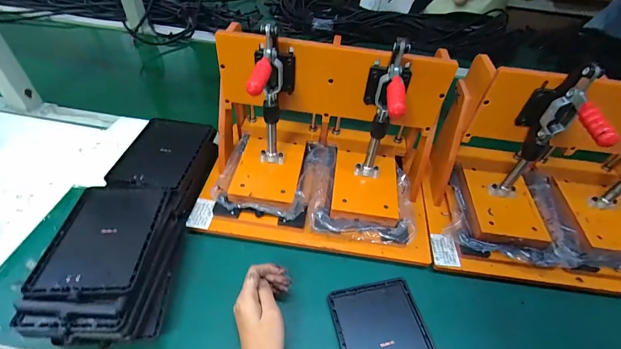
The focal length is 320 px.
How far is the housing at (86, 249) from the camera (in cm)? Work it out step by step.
Opposite edges: (25, 296), (168, 193)
True span ≈ 22.4 cm
Apparent span = sqrt((168 - 25)^2 + (296 - 193)^2) = 176 px
Depth = focal length * true span / apparent span = 320 * 22.4 / 176 = 40.7 cm
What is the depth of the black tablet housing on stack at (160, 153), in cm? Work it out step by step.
Opposite edges: (119, 158), (215, 161)
True span ≈ 16.0 cm
Apparent span = sqrt((215 - 119)^2 + (161 - 158)^2) = 96 px
Depth = focal length * true span / apparent span = 320 * 16.0 / 96 = 53.3 cm
